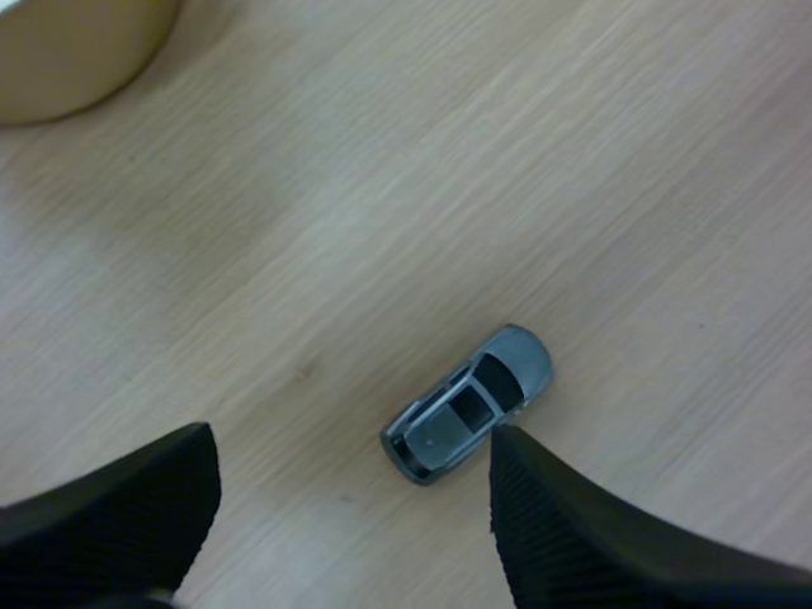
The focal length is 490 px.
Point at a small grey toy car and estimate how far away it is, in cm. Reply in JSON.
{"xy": [470, 402], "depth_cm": 16.3}
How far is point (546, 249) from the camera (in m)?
0.195
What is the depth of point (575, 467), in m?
0.182
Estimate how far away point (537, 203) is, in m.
0.198
